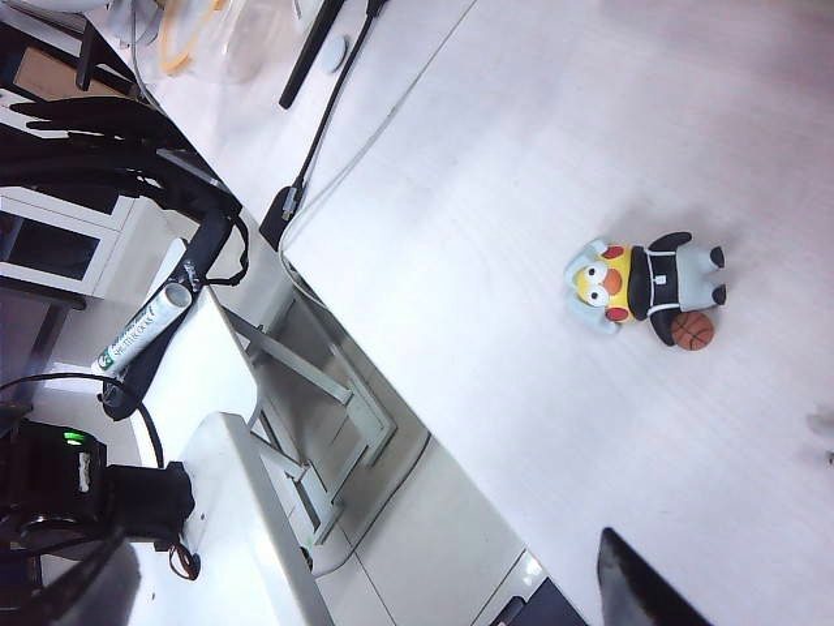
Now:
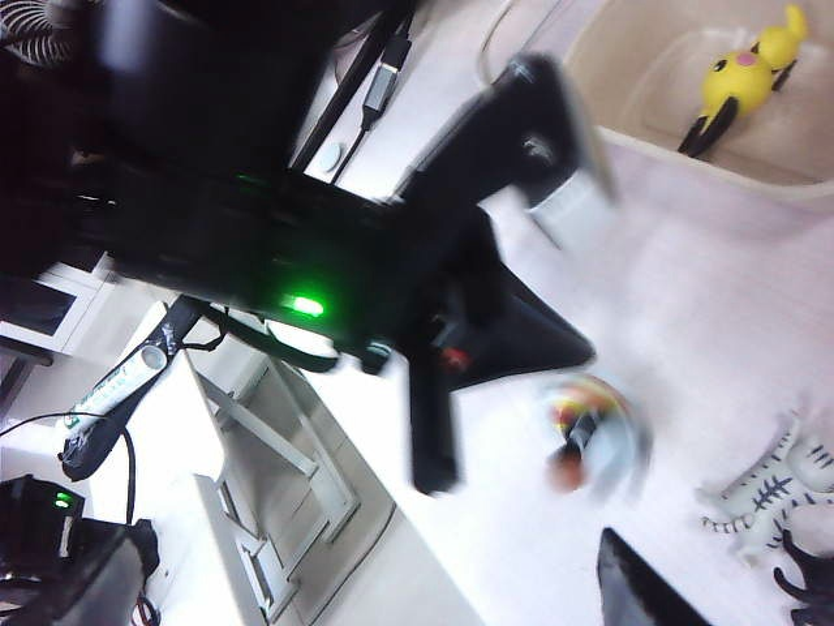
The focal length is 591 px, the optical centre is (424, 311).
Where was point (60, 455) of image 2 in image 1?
[99, 396]
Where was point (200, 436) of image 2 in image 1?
[232, 370]
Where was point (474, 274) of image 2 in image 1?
moved
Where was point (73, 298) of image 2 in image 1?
[97, 240]
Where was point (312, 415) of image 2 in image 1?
[342, 344]
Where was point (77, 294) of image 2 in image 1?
[100, 236]
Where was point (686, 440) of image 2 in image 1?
[794, 354]
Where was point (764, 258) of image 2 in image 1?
out of view
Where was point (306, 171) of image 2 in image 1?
[310, 74]
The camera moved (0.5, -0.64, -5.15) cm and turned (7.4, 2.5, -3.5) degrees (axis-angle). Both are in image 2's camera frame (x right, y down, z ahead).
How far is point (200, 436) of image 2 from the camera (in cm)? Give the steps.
Same point in image 1: (232, 370)
Lens distortion: small
Without the rotation = (232, 370) rotated by (-7.4, -2.5, 3.5) degrees = (193, 437)
Shift in x = 193 - 200 = -7 px, too small to triangulate
Depth: about 127.6 cm
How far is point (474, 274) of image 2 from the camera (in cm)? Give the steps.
Same point in image 1: it moved, so can't triangulate
Depth: about 22.6 cm
